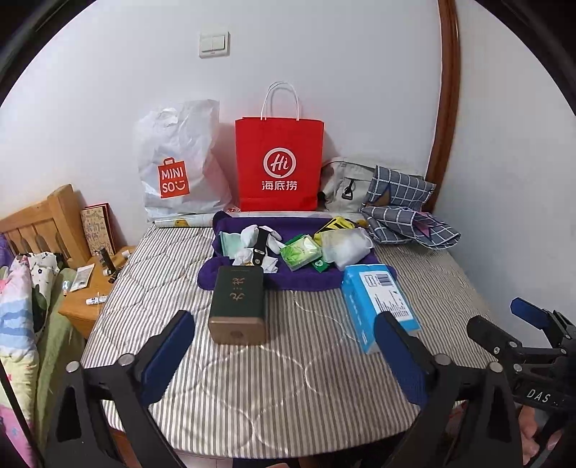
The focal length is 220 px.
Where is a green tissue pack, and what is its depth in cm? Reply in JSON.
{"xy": [301, 252], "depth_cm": 45.8}
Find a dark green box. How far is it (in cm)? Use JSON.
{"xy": [239, 304], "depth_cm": 30.7}
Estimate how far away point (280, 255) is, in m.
0.49
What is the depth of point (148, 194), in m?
0.51
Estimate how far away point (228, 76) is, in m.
0.48
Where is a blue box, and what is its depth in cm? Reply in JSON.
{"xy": [378, 302], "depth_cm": 32.3}
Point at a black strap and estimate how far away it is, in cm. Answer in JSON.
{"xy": [260, 248], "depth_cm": 45.8}
